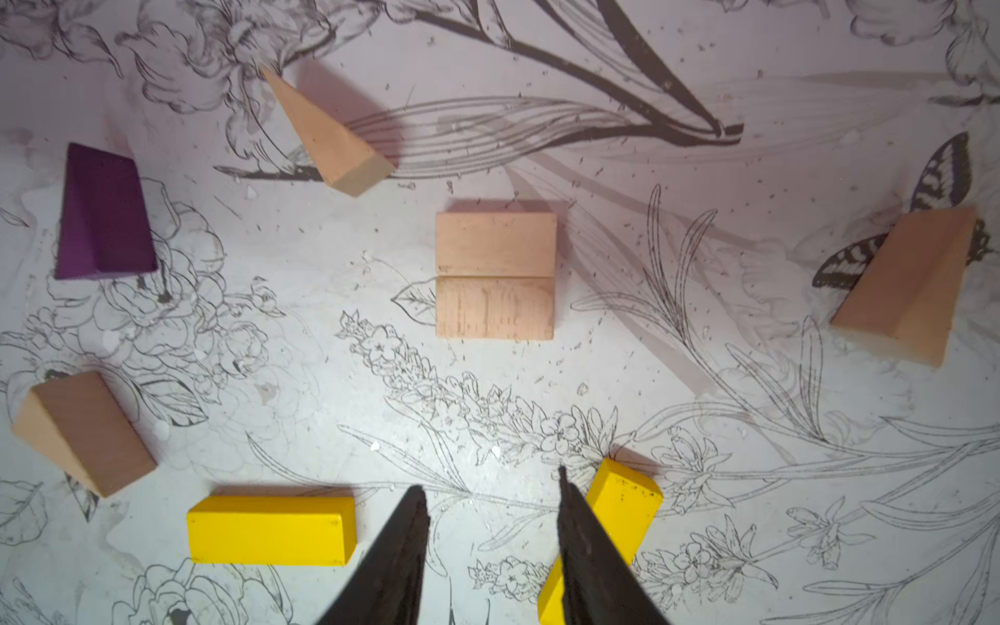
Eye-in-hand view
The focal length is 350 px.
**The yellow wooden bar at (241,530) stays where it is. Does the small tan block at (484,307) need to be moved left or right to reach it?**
Left.

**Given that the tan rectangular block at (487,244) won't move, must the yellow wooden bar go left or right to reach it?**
Right.

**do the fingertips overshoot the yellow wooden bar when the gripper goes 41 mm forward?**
No.

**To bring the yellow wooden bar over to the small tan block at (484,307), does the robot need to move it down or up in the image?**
Up.

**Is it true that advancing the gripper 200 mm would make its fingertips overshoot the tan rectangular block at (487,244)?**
Yes.

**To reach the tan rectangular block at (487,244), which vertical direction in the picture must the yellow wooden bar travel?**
Up.

